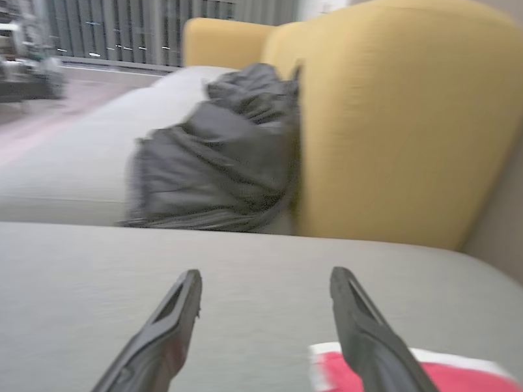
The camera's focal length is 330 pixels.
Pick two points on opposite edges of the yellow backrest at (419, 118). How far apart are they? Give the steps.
True span ~ 34.6 cm
Edges: (301, 108), (519, 128)
Span in the image = sqrt((519 - 301)**2 + (128 - 108)**2) = 219 px
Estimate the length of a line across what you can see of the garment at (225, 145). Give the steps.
True span ~ 28.1 cm
Edges: (140, 142), (298, 149)
Span in the image = sqrt((298 - 140)**2 + (149 - 142)**2) = 158 px
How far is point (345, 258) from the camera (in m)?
0.398
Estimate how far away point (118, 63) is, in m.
3.390
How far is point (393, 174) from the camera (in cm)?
50.1
